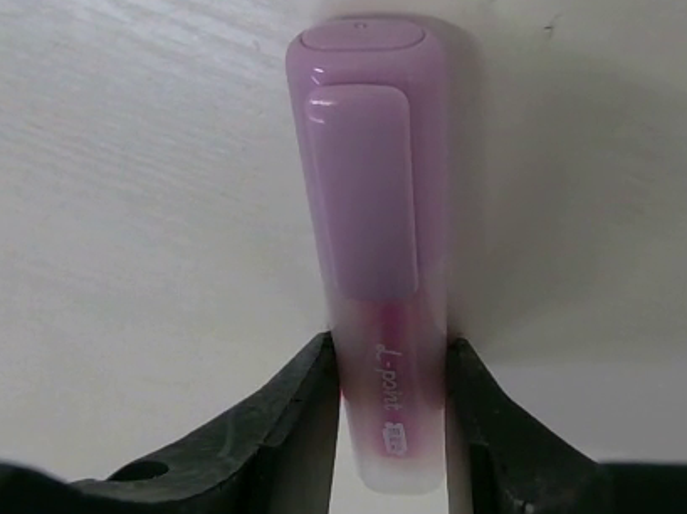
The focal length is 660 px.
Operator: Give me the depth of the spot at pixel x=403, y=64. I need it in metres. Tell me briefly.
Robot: From the viewpoint of this photo, the spot at pixel x=403, y=64 is 0.093 m away.
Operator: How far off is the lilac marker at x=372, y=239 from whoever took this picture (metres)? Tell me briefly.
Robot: Along the camera's viewing axis, the lilac marker at x=372, y=239 is 0.110 m out.
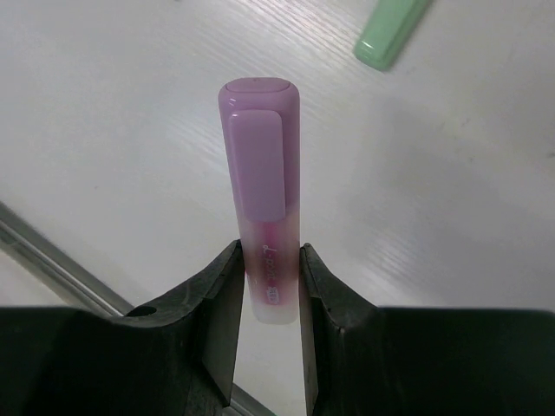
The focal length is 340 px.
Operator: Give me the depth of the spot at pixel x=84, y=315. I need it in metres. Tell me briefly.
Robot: From the viewpoint of this photo, the spot at pixel x=84, y=315 is 0.037 m away.
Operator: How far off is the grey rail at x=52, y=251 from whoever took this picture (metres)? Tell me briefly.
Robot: Along the camera's viewing axis, the grey rail at x=52, y=251 is 0.397 m out.
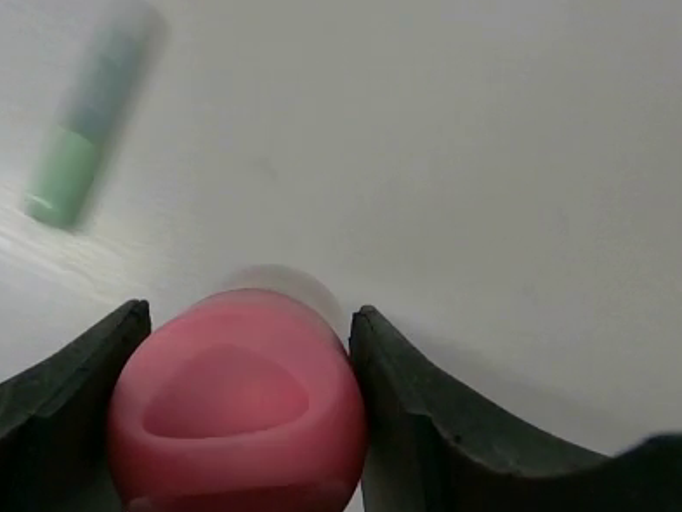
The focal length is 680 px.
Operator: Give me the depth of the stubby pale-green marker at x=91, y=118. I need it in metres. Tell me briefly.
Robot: From the viewpoint of this photo, the stubby pale-green marker at x=91, y=118 is 0.314 m away.
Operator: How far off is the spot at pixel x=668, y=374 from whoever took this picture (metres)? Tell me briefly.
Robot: Along the camera's viewing axis, the spot at pixel x=668, y=374 is 0.335 m out.
